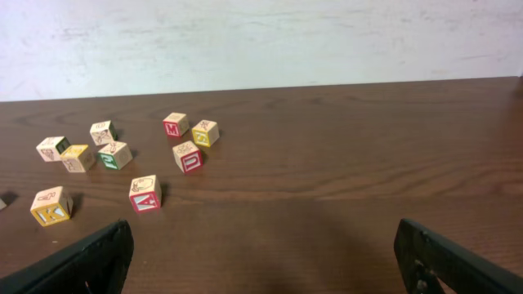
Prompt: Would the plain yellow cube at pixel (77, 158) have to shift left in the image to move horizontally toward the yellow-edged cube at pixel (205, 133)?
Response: No

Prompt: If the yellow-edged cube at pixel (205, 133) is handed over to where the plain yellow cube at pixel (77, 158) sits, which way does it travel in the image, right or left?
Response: Left

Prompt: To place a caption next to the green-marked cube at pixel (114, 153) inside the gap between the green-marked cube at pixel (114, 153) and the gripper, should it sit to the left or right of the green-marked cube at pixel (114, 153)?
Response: Right

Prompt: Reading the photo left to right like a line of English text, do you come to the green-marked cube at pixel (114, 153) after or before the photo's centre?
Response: Before

